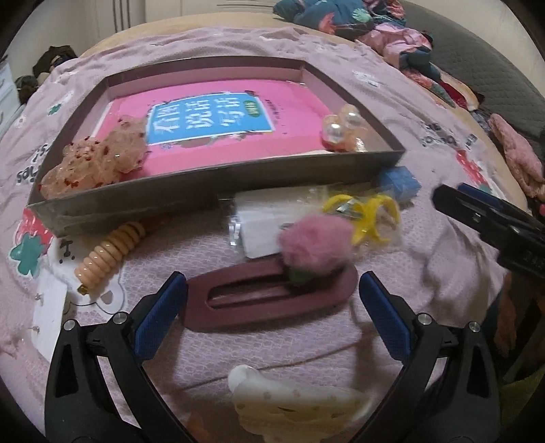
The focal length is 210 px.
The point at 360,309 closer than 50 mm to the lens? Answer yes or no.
No.
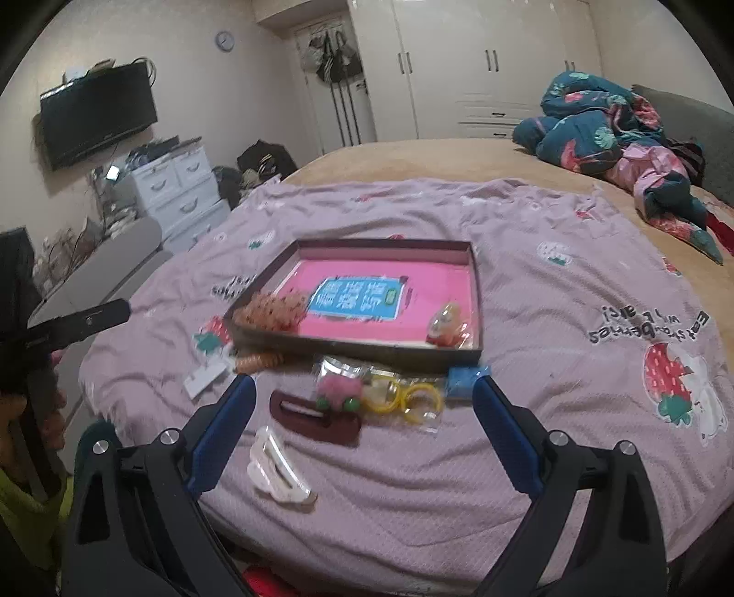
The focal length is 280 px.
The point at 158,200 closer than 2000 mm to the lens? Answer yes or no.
Yes.
